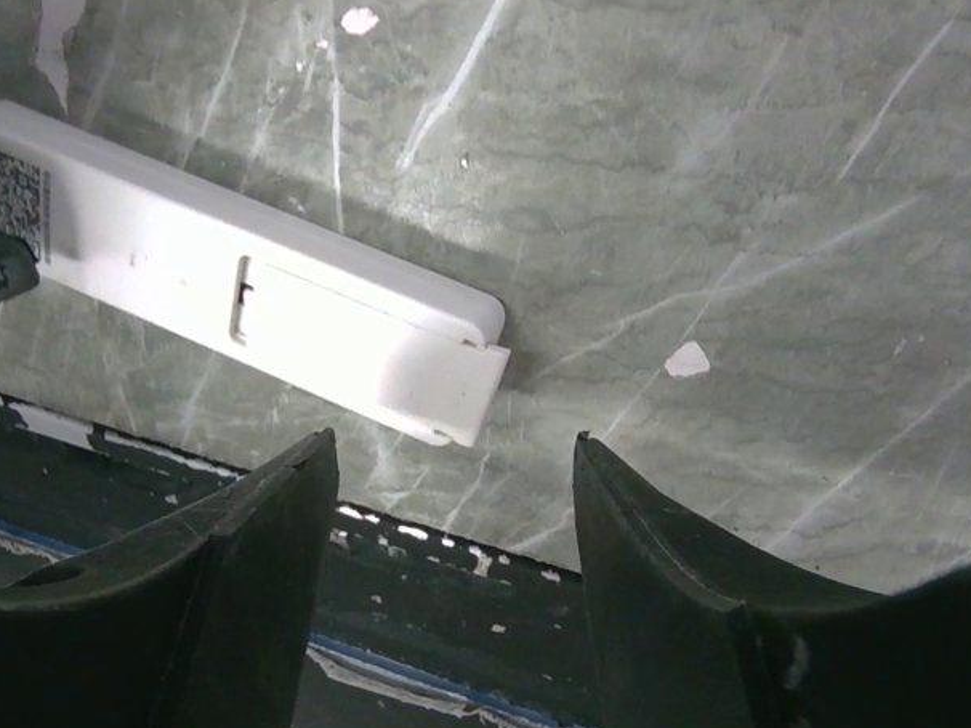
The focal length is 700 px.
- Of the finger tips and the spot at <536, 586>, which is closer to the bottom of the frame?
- The spot at <536, 586> is nearer the bottom of the frame than the finger tips.
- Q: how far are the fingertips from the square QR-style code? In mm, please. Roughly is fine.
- I'd put it at 132 mm.
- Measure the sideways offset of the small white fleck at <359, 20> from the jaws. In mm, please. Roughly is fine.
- About 21 mm to the left, I think.
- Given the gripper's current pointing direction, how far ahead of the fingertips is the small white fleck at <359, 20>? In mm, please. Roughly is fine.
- 73 mm.
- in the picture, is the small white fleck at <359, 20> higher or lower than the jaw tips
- The small white fleck at <359, 20> is higher in the picture.
